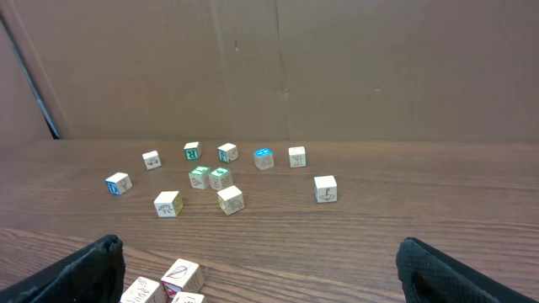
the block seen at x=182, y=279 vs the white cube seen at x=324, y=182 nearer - the block
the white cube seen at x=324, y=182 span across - 1.2 inches
